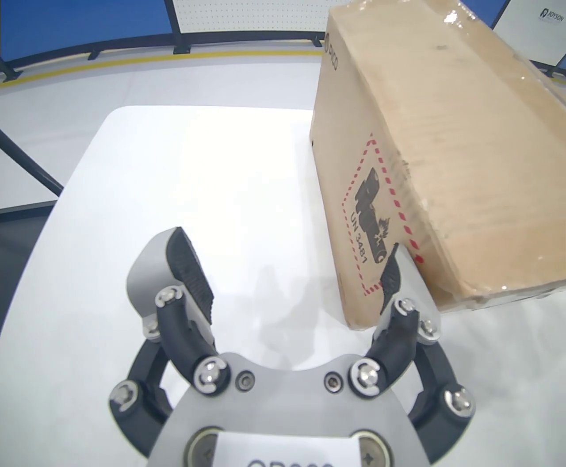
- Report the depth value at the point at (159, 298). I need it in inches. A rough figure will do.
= 3
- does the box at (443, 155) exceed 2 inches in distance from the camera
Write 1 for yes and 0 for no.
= 1
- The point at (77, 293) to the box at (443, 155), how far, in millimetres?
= 346
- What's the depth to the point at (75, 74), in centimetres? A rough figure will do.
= 142
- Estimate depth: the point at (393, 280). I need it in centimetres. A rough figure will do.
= 10
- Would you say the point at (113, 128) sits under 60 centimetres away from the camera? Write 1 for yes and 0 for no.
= 1
